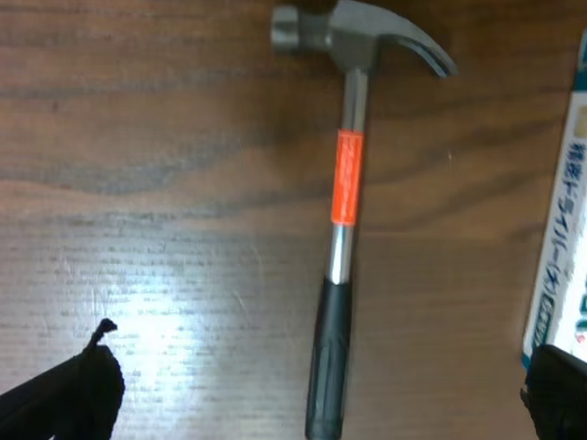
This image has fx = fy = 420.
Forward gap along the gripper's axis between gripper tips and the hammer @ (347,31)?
3.3 inches or so.
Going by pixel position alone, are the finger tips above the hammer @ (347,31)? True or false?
False.
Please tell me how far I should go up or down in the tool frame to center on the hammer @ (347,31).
It's 2.8 inches up in the gripper's frame.
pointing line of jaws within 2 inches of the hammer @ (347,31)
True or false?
false
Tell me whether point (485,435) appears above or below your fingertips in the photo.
Point (485,435) appears below the fingertips in the photo.
